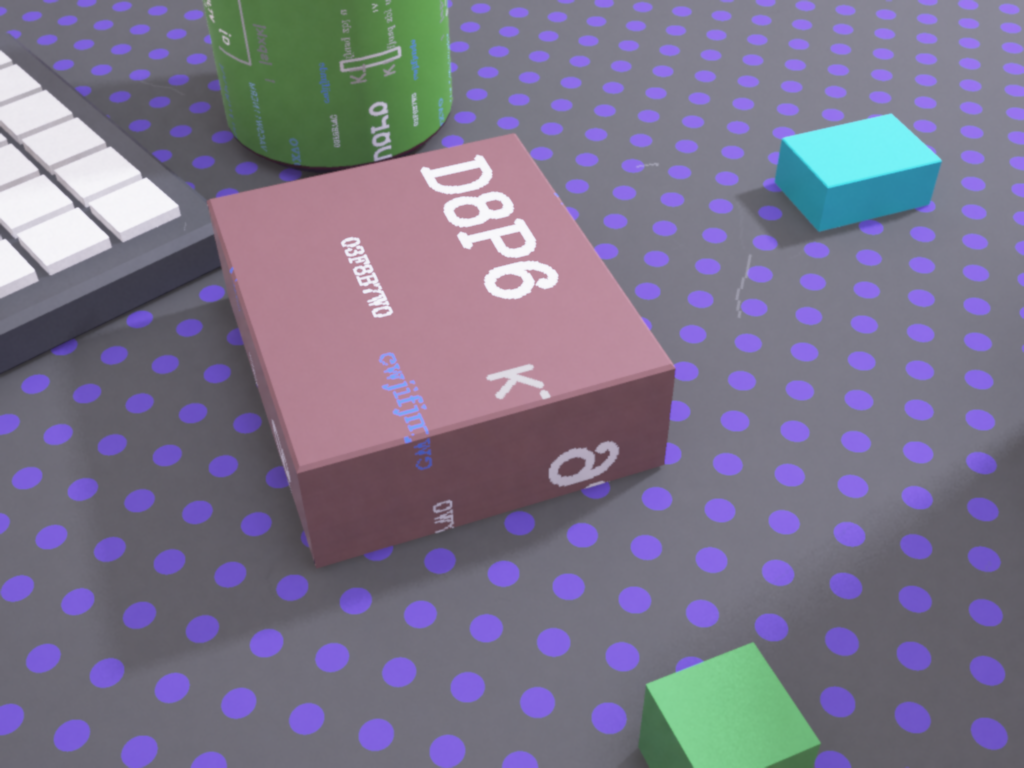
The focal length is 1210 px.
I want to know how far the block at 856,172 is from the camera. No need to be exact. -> 31 cm
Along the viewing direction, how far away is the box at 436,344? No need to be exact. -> 24 cm
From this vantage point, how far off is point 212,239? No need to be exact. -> 30 cm
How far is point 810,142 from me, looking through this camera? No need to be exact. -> 32 cm
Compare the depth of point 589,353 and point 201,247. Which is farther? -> Point 201,247
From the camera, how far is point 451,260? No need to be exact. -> 26 cm
